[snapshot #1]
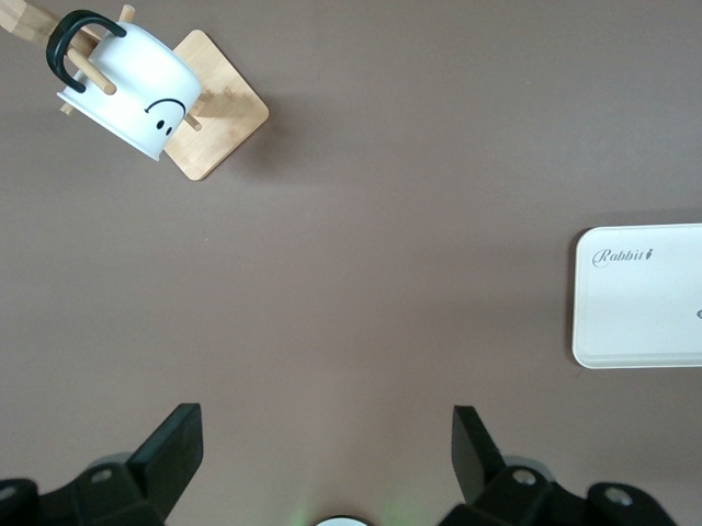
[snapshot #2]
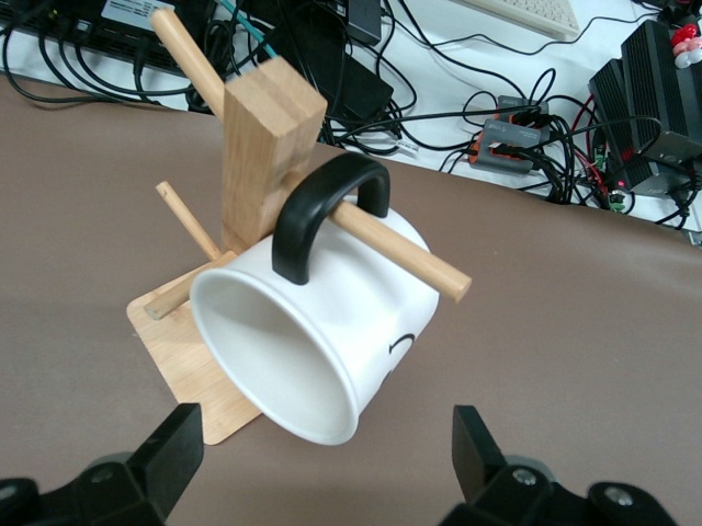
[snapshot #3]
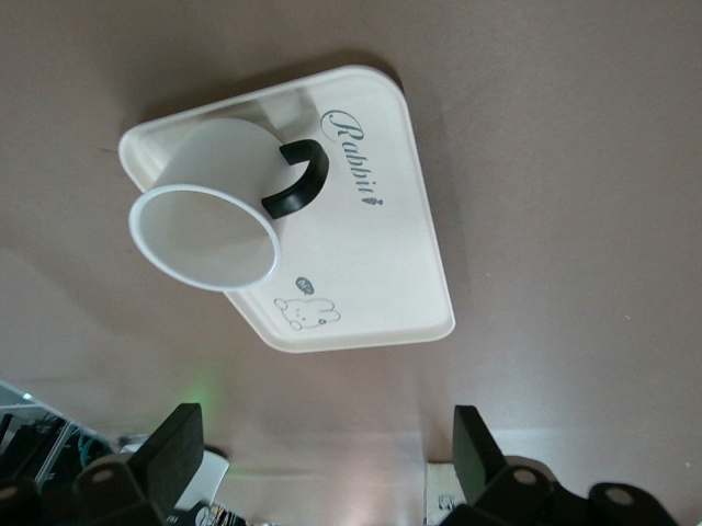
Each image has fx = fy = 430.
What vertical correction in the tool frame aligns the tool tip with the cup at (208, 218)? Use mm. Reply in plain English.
Move 85 millimetres up.

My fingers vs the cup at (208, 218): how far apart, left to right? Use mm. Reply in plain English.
It comes to 102 millimetres to the left.

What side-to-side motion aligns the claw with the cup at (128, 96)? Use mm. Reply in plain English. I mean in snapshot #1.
For the cup at (128, 96): 183 millimetres to the left.

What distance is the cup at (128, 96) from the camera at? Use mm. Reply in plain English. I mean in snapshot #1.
It's 361 millimetres away.

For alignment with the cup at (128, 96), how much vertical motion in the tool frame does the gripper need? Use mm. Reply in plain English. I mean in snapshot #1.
190 millimetres up in the tool frame.

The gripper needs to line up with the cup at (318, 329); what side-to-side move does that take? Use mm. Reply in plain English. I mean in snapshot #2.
Probably 3 millimetres to the left.

